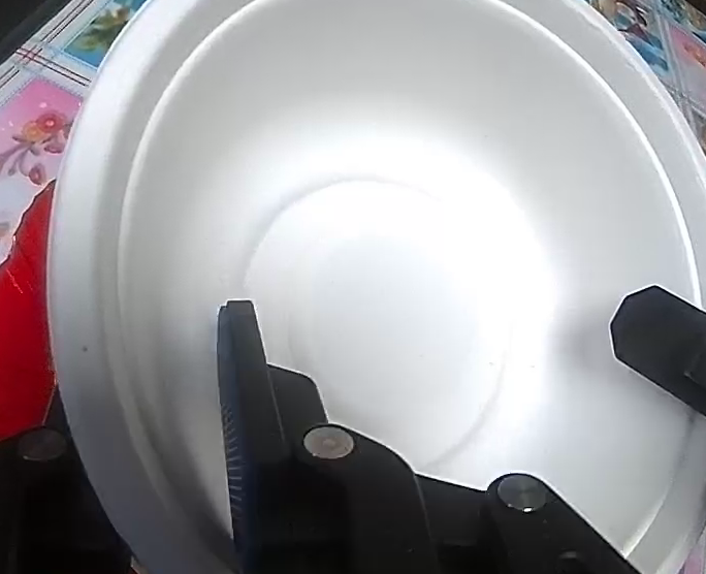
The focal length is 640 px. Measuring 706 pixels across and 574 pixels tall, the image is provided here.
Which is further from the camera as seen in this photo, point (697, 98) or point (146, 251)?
point (697, 98)

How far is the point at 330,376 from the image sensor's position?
0.144 m

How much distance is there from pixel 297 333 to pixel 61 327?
7.1 cm

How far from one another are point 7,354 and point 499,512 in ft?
0.469

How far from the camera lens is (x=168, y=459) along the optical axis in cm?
8.4

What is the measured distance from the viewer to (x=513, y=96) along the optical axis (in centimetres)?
15.0

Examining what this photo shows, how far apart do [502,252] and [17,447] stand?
0.410 ft

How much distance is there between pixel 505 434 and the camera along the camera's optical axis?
158 mm

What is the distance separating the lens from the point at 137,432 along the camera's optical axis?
7.8 cm

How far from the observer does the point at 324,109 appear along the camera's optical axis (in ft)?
0.452

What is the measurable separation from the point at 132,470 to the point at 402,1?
0.108 metres

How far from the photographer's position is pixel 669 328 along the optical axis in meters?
0.134

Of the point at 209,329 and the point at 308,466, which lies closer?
the point at 308,466

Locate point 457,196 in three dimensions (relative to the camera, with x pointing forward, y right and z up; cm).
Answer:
(16.1, 2.7, 2.2)

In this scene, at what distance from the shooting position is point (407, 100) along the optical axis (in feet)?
0.483

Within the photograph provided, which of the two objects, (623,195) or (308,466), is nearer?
(308,466)

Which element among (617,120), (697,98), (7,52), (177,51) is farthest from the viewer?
(697,98)

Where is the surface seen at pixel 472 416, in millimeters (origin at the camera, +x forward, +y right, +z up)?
(158, 31, -33)

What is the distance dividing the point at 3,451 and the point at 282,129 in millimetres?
87

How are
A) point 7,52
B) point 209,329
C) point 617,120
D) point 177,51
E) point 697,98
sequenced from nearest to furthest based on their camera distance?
point 177,51
point 209,329
point 617,120
point 7,52
point 697,98

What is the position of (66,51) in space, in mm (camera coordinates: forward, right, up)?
(275, -139, 115)

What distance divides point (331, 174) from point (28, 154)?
16.4 centimetres

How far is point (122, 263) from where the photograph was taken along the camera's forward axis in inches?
3.44
